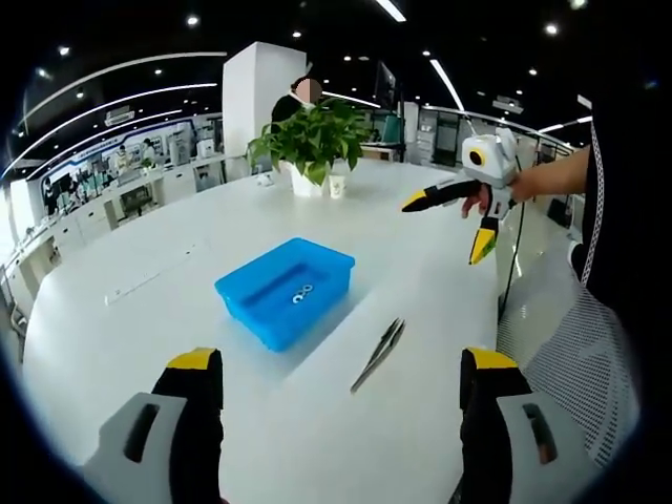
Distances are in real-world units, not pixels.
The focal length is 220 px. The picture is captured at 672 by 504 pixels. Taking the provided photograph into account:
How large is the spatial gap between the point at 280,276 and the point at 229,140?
382.1cm

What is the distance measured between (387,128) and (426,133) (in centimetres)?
430.6

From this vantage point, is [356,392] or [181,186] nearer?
[356,392]

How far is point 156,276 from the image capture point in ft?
1.111

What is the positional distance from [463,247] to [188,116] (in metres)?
5.553

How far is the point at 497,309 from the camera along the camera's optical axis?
290mm

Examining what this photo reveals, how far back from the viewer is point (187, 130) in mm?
3404

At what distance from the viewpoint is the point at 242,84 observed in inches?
96.61

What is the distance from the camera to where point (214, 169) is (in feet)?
11.433

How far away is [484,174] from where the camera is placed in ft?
0.821

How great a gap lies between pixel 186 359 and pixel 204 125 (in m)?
5.341

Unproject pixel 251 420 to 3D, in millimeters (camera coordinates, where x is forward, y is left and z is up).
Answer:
(160, 88, -164)

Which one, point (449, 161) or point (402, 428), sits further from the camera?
point (449, 161)

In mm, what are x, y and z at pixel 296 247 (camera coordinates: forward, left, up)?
(372, 74, 11)

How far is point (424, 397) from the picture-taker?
0.186 meters

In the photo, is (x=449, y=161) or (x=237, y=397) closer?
(x=237, y=397)

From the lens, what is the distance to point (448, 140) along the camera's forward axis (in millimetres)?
4615

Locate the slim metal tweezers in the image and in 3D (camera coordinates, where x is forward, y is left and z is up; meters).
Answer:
(380, 353), at (0.241, -0.047, -0.117)
